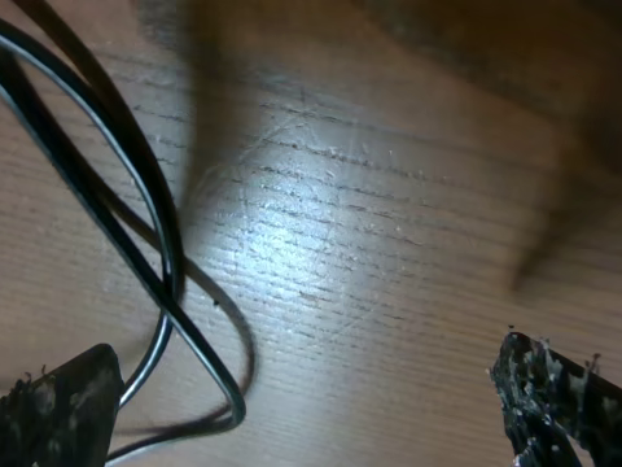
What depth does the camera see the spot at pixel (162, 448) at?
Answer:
17.3 cm
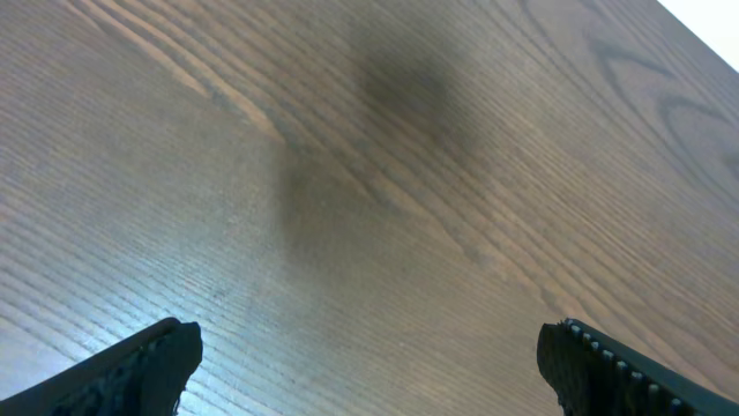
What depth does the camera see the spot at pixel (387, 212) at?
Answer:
28.5 cm
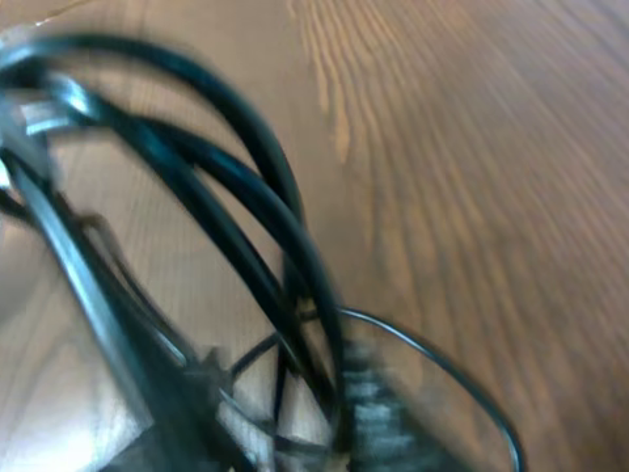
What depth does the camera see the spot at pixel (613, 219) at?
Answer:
24.4 cm
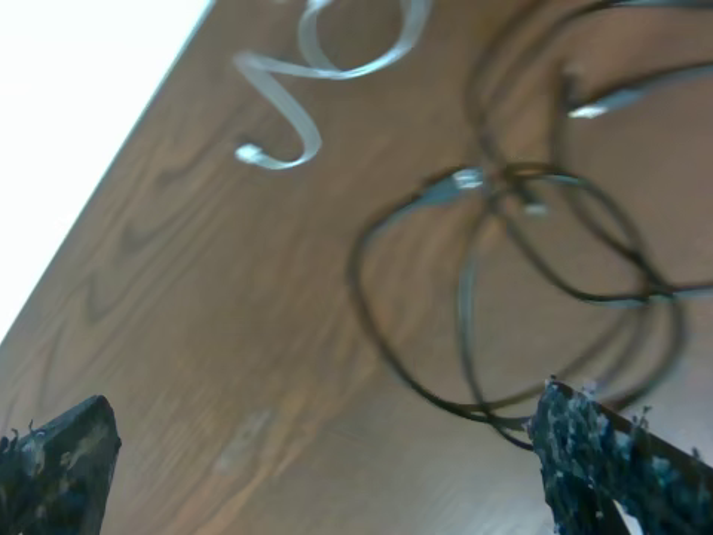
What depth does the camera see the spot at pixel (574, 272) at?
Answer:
34.0 cm
